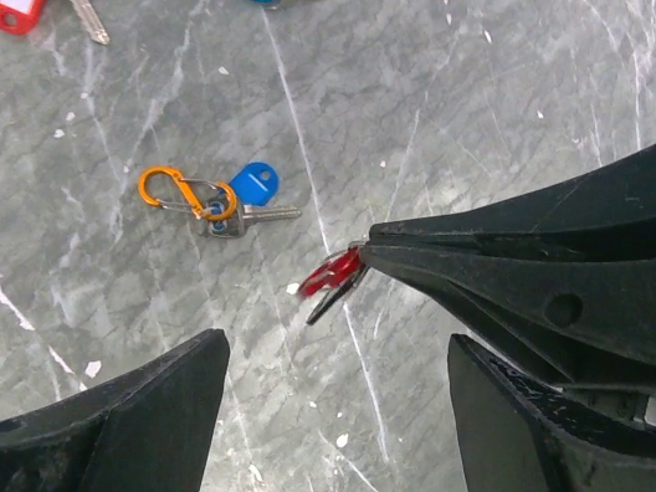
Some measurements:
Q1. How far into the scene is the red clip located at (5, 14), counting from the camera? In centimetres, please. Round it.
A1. Roughly 24 centimetres.

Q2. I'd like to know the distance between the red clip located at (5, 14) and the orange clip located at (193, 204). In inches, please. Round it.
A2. Somewhere around 5 inches.

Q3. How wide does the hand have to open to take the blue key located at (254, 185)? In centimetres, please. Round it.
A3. I'd say 3 centimetres.

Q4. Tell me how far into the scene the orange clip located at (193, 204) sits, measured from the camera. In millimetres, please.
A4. The depth is 260 millimetres.

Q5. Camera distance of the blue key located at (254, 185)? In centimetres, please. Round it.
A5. It's roughly 28 centimetres from the lens.

